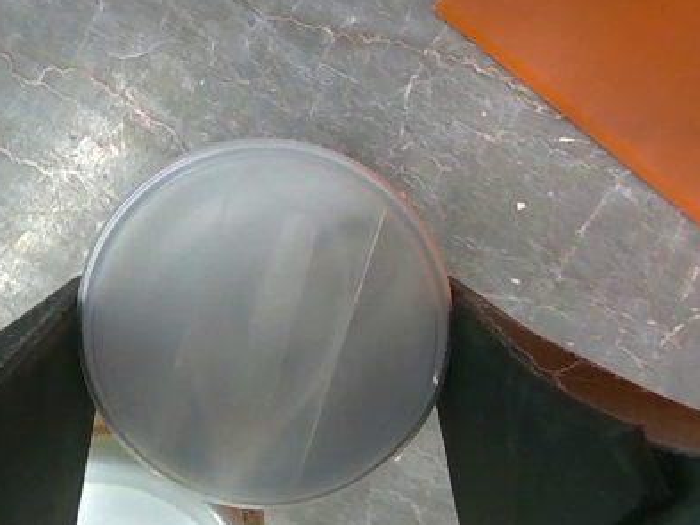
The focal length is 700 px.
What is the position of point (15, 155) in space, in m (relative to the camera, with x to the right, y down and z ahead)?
(-0.114, -0.036, 0.226)

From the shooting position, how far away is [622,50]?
7.07 inches

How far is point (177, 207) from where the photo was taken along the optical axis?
4.80 inches

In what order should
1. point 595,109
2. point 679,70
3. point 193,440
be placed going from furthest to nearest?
point 595,109 > point 679,70 > point 193,440

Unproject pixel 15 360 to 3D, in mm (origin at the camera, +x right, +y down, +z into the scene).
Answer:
(-47, 14, 95)

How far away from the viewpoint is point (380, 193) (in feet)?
0.42

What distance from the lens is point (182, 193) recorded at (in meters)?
0.12

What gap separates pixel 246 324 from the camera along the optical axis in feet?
0.41

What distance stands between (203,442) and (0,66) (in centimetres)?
16.8

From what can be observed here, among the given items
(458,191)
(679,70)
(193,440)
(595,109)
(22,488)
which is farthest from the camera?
(458,191)

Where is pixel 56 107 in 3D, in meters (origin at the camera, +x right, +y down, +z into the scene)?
(-0.100, -0.053, 0.225)

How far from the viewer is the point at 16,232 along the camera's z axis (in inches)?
8.98

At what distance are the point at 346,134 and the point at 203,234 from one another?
12.3cm

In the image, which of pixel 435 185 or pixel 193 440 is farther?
pixel 435 185

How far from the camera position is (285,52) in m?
0.23

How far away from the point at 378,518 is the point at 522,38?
168mm

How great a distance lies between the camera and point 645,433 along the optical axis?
0.08 meters

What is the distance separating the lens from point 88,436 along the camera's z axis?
5.08 inches

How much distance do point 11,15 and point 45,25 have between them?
0.040 feet

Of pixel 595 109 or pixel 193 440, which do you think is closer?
pixel 193 440

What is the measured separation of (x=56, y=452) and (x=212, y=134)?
143 millimetres

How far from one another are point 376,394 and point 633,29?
0.11 m

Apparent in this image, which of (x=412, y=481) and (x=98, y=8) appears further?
(x=412, y=481)
